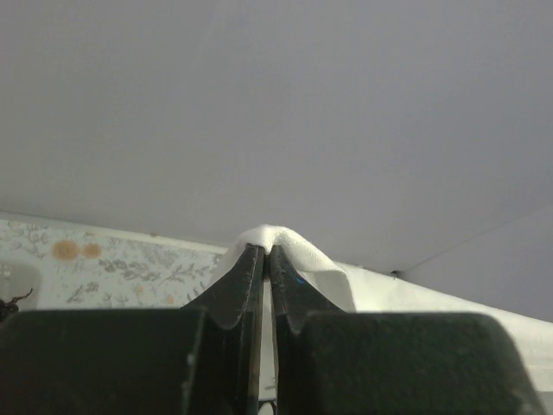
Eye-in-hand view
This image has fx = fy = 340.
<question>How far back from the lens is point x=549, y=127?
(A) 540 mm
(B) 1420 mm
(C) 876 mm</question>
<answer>(A)</answer>
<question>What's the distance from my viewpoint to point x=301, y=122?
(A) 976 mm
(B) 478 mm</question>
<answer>(B)</answer>
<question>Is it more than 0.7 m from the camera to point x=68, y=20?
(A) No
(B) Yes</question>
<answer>(A)</answer>
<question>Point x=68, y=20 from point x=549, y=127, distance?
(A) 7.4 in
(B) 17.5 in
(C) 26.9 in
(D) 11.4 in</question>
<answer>(C)</answer>
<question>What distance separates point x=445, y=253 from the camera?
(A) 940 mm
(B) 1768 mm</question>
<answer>(A)</answer>
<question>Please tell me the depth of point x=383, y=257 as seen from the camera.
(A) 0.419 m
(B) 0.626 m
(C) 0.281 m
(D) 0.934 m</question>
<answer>(D)</answer>
